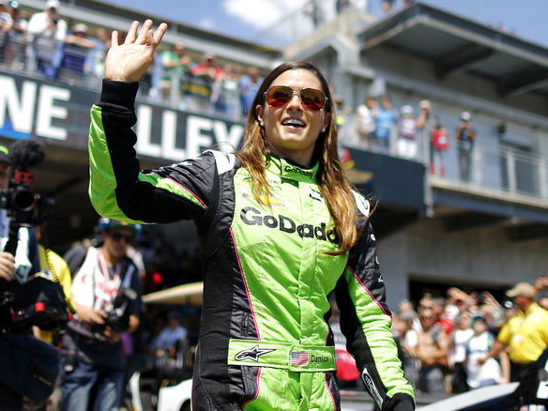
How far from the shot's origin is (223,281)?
1.98m

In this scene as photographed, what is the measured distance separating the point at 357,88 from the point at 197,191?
57.3ft

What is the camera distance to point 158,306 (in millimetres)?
15045

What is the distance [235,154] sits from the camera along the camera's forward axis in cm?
221

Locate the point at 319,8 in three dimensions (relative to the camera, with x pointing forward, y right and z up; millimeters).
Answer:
(20024, 1458, 6327)

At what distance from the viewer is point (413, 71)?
20.0m

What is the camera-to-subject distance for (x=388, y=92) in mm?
19396

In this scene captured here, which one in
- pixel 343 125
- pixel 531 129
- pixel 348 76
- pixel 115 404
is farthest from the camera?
pixel 531 129

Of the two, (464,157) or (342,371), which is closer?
(342,371)

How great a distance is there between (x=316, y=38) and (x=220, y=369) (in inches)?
760

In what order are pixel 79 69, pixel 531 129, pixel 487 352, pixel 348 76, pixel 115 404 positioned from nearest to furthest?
pixel 115 404 → pixel 487 352 → pixel 79 69 → pixel 348 76 → pixel 531 129

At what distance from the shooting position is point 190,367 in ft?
32.1

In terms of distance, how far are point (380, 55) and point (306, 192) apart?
59.3 feet

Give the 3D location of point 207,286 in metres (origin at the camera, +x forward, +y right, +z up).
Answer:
(2.02, -0.22, -0.27)

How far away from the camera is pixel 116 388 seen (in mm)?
4879

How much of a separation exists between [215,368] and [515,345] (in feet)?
20.4

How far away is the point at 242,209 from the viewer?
2025 millimetres

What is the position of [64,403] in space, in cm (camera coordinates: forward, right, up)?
(477, -164, -155)

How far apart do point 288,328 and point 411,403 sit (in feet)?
1.47

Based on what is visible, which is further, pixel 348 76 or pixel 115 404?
pixel 348 76

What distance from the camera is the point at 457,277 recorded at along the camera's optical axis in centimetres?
1921

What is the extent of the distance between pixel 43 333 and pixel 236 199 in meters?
2.73

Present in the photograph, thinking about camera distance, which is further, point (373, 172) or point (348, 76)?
point (348, 76)
